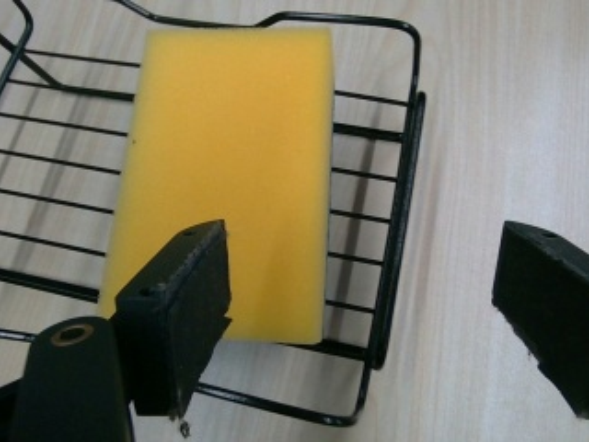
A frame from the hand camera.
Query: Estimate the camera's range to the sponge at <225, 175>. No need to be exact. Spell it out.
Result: Thirteen centimetres
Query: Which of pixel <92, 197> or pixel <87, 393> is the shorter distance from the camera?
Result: Pixel <87, 393>
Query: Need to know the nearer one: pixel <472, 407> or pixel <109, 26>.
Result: Pixel <472, 407>
